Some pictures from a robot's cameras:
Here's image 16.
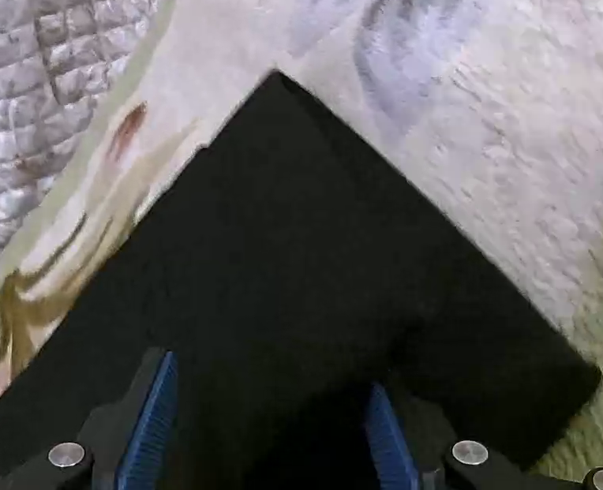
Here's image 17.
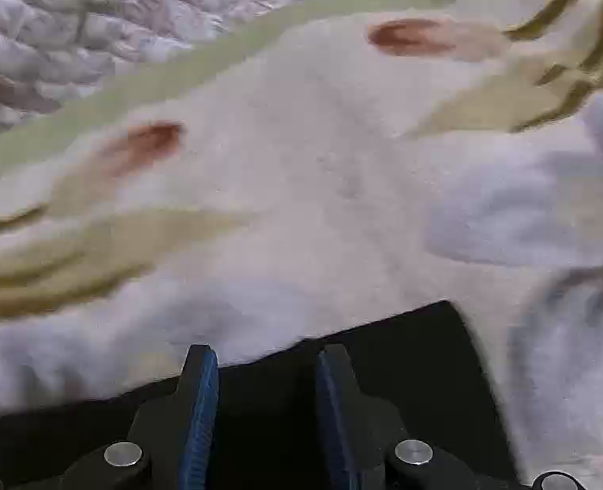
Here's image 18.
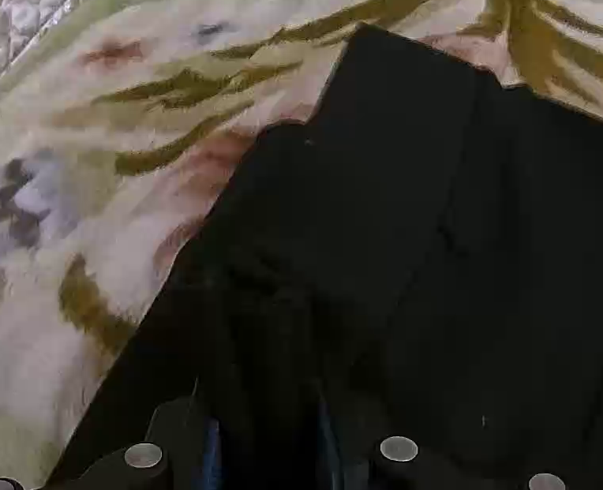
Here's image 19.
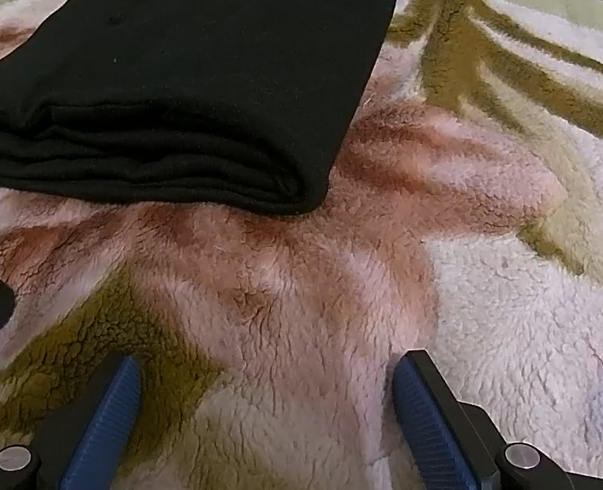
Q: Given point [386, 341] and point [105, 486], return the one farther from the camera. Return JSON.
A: {"estimate": "point [386, 341]"}
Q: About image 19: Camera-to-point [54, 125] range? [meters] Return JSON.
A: {"estimate_m": 0.173}
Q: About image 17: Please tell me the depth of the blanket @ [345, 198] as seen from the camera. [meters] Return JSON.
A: {"estimate_m": 0.216}
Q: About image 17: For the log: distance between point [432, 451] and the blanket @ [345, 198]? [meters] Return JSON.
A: {"estimate_m": 0.149}
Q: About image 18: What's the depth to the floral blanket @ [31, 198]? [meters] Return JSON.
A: {"estimate_m": 0.242}
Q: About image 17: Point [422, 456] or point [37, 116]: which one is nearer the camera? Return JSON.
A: {"estimate": "point [422, 456]"}
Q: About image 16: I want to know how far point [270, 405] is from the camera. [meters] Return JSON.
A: {"estimate_m": 0.135}
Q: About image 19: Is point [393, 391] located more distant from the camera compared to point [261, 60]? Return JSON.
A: {"estimate": false}
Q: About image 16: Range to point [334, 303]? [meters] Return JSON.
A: {"estimate_m": 0.138}
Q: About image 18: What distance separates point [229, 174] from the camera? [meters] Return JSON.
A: {"estimate_m": 0.235}
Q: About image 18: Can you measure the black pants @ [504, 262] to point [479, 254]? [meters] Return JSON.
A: {"estimate_m": 0.010}
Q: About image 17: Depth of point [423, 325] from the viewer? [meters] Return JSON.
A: {"estimate_m": 0.147}
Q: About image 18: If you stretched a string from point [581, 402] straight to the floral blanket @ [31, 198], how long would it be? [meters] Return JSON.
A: {"estimate_m": 0.273}
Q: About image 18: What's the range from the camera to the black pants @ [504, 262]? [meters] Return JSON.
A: {"estimate_m": 0.148}
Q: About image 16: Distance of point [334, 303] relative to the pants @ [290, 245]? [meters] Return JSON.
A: {"estimate_m": 0.027}
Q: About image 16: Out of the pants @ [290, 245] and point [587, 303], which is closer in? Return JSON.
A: {"estimate": "point [587, 303]"}
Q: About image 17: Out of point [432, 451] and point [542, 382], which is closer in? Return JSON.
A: {"estimate": "point [432, 451]"}
